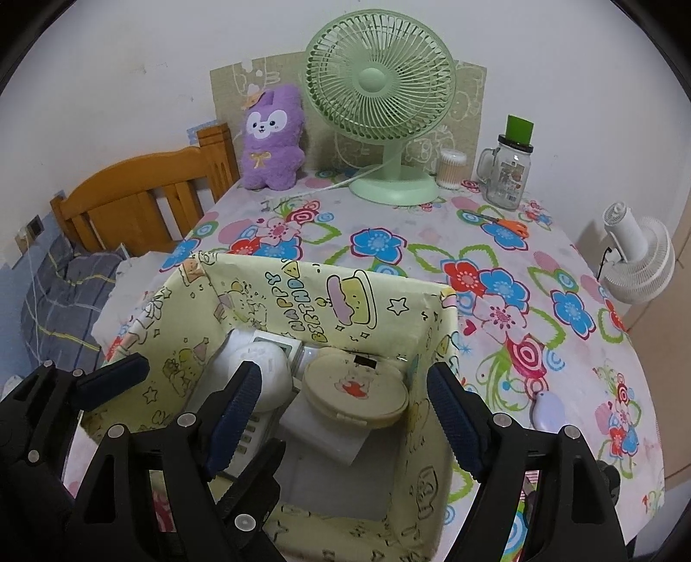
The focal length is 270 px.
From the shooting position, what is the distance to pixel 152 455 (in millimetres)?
56

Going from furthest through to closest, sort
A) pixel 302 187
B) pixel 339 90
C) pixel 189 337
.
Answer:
pixel 302 187 → pixel 339 90 → pixel 189 337

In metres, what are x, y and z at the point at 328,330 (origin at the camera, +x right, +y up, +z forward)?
(-0.010, -0.025, 0.197)

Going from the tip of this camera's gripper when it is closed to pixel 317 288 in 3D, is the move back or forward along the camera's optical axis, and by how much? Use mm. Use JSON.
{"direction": "forward", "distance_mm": 46}

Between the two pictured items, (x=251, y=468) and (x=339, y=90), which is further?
(x=339, y=90)

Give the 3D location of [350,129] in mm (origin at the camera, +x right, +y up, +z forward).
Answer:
(12, 244, 334)

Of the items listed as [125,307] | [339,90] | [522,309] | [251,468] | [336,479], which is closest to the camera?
[251,468]

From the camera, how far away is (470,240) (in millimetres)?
353

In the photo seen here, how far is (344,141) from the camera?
0.508 metres

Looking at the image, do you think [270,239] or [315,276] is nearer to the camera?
[315,276]

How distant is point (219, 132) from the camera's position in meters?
0.453

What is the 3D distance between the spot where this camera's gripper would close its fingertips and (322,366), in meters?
0.052

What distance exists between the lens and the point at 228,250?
35.2 centimetres

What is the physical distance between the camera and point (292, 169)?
0.468 meters

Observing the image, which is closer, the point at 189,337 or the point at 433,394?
the point at 433,394

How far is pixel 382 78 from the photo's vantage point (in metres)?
0.247

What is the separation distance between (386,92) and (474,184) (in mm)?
347

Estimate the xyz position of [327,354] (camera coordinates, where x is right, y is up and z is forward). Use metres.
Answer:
(-0.012, -0.044, 0.200)

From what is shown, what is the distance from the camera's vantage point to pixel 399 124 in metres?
0.305

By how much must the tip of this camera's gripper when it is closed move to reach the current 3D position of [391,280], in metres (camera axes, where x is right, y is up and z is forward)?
(0.028, 0.046, 0.030)

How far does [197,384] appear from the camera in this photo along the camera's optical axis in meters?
0.195

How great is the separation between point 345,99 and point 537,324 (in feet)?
1.222

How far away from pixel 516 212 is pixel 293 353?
49.5cm

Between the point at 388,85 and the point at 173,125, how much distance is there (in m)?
0.550

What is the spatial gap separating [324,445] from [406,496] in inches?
2.39

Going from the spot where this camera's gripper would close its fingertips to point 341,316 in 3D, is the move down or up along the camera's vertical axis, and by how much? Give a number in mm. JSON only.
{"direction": "up", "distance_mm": 23}

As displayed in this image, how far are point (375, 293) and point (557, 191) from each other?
701mm
